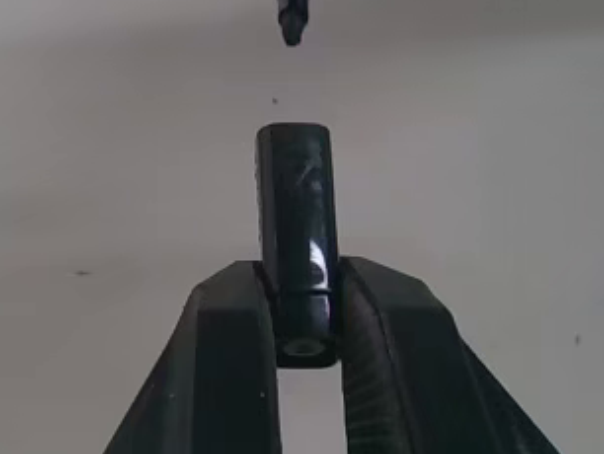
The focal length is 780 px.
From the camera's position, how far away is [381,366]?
75 millimetres

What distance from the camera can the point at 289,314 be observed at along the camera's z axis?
9.8cm

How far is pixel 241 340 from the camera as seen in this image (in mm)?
76

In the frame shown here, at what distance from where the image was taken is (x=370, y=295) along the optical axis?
0.086 meters

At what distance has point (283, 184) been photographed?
107mm

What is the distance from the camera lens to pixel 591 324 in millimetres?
215

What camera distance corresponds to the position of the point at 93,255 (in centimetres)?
22.8

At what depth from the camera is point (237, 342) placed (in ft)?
0.247

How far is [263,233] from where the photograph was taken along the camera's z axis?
10.5cm
